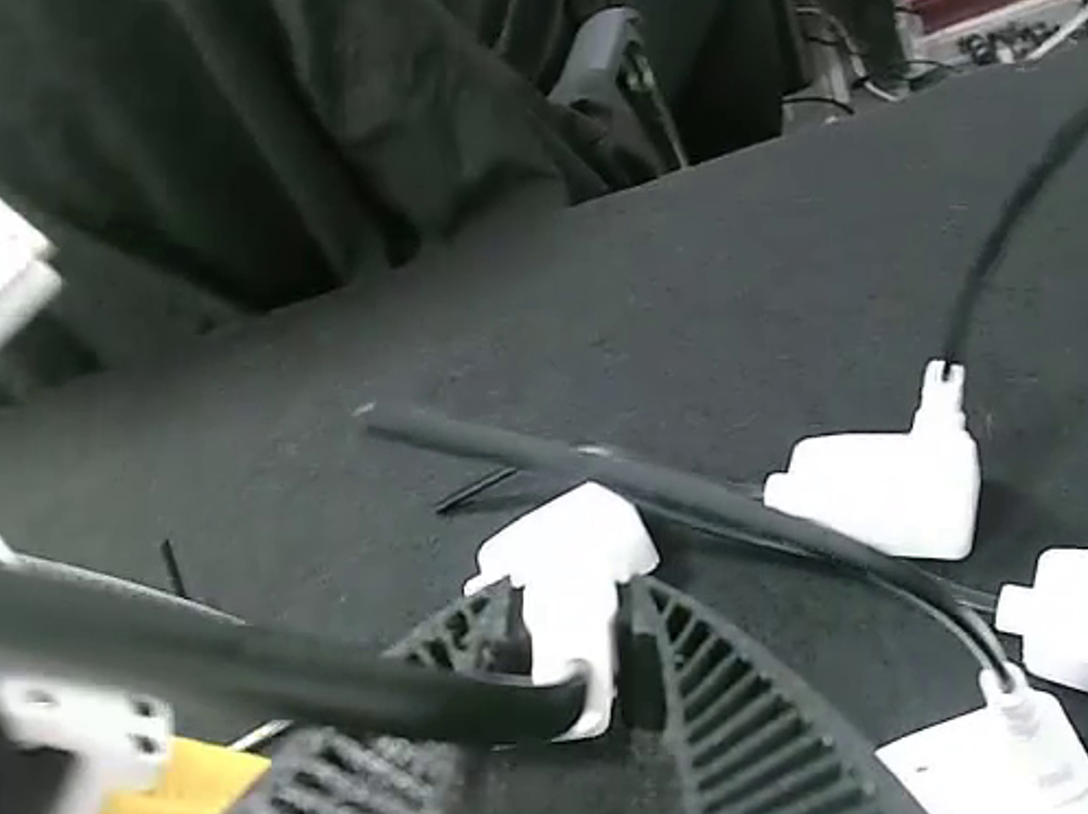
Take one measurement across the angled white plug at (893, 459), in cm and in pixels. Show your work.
True span: about 5.0 cm
Endpoints: (791, 459), (977, 459)
Apparent span = 977 - 791 = 186 px
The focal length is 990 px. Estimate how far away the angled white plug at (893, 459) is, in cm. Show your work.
Depth = focal length * true span / apparent span = 990 * 5.0 / 186 = 26.6 cm
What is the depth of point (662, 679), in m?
0.117
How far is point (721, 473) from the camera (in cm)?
30.7
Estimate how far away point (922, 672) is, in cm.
24.5
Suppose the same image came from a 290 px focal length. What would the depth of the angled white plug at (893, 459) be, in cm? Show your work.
Depth = focal length * true span / apparent span = 290 * 5.0 / 186 = 7.8 cm
